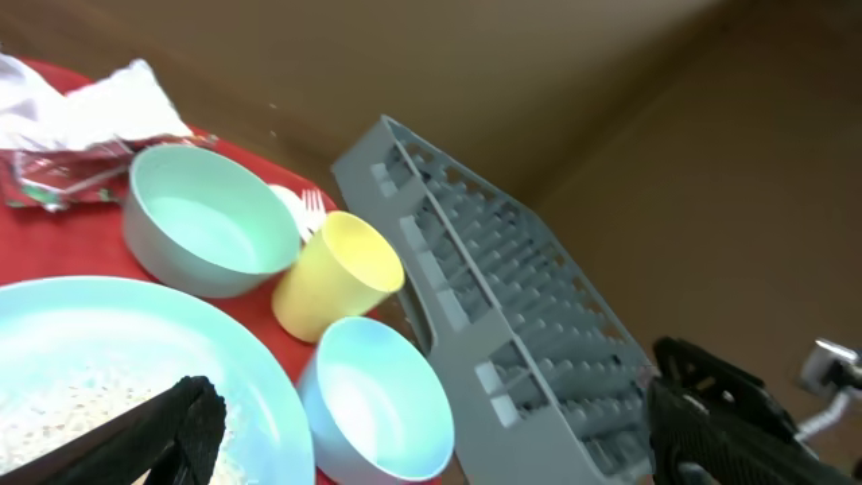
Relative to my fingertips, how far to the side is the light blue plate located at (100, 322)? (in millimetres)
178 left
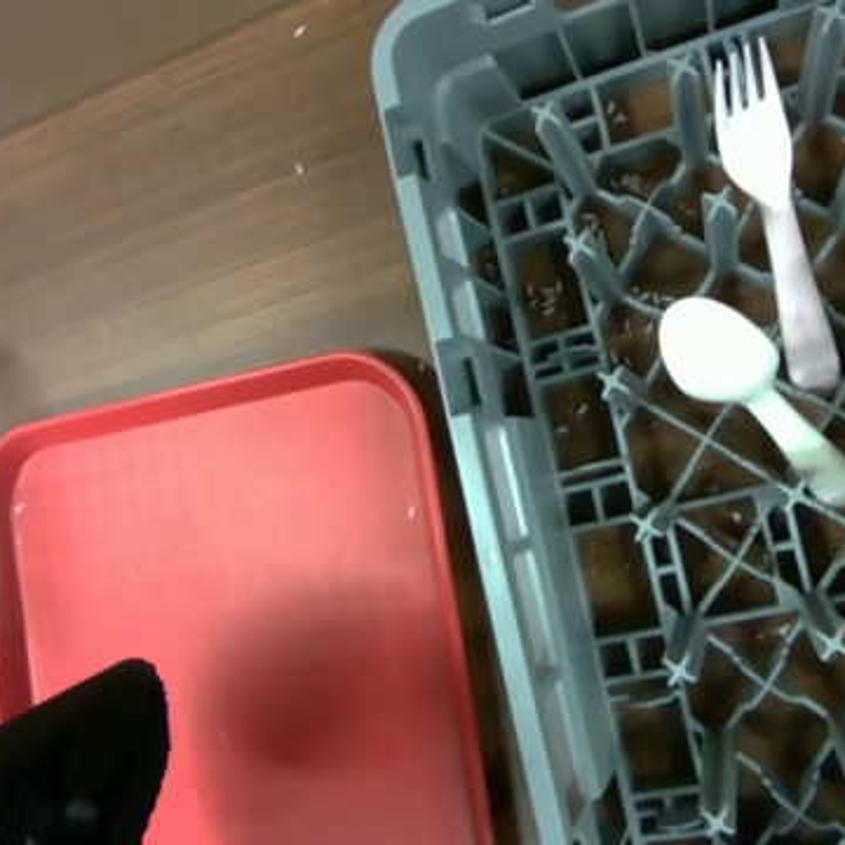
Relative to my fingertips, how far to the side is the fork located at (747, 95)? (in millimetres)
76 right
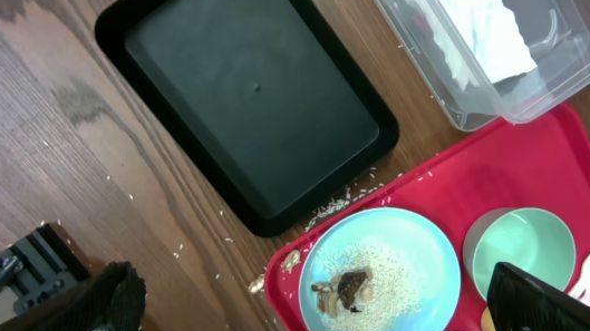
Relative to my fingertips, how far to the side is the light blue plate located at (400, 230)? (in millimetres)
98 right
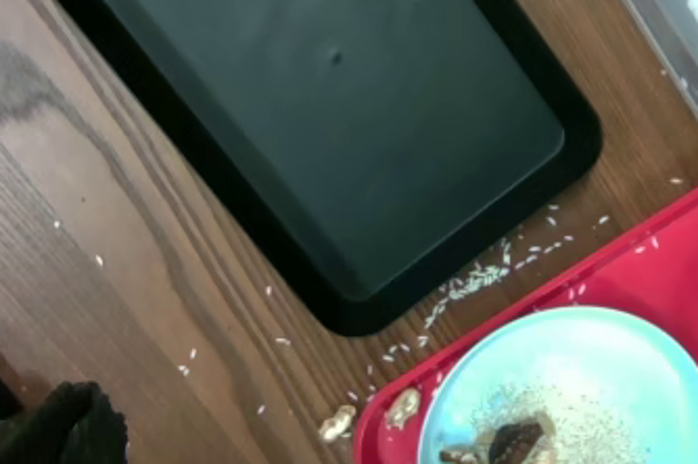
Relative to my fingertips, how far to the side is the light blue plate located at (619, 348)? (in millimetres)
107 right
